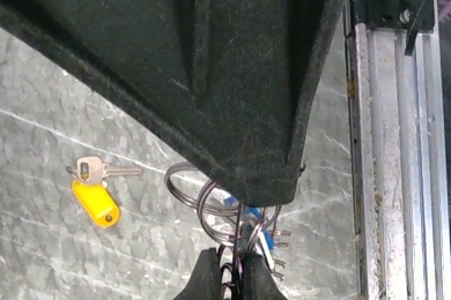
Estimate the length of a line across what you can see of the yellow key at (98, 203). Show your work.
True span ≈ 4.0 cm
Endpoints: (85, 185), (113, 224)
Span in pixels = sqrt((113 - 85)^2 + (224 - 185)^2) = 48 px
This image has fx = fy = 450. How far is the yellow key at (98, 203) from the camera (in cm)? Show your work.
Depth = focal length * true span / span in pixels = 450 * 4.0 / 48 = 37.5 cm
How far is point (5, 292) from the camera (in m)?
0.357
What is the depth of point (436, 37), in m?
0.449
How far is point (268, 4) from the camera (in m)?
0.080
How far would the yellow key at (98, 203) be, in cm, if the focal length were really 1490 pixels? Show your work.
Depth = focal length * true span / span in pixels = 1490 * 4.0 / 48 = 124.2 cm
